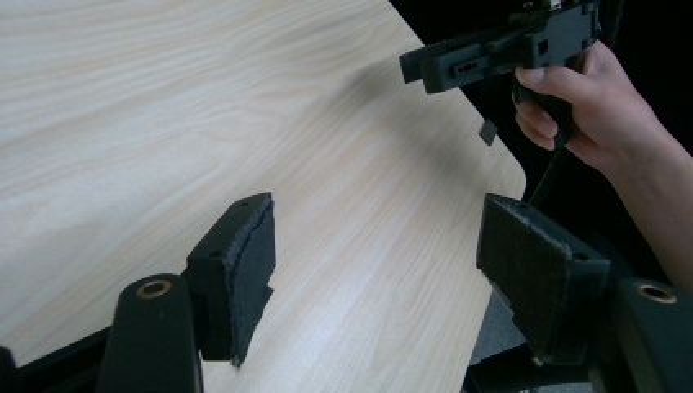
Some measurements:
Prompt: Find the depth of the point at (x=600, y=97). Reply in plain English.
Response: Somewhere near 10.0 inches.

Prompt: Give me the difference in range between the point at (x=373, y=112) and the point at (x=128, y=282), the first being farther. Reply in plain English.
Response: By about 6.4 inches.

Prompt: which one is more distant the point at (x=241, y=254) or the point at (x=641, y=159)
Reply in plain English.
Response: The point at (x=641, y=159).

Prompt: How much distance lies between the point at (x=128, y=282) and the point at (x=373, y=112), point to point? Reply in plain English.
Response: 9.4 inches or so.

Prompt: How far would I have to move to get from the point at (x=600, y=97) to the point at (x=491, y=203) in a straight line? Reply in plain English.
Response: Looks like 9.0 inches.

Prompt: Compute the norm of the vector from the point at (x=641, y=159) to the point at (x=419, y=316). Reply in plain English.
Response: Close to 8.3 inches.

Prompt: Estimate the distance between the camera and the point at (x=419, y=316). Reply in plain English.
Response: Approximately 10.2 inches.

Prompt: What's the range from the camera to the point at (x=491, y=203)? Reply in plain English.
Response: Its depth is about 3.7 inches.

